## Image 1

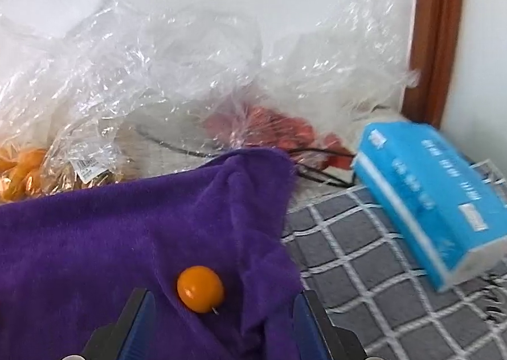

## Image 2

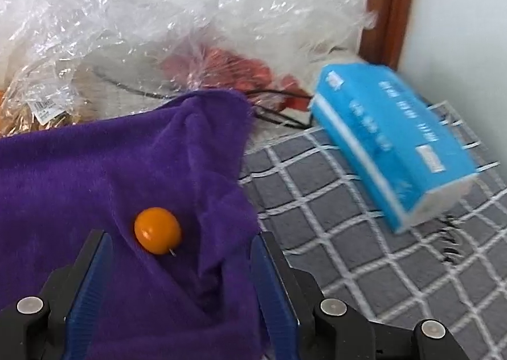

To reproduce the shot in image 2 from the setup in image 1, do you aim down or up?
down

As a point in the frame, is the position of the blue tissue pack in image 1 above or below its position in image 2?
below

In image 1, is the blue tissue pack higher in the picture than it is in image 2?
no

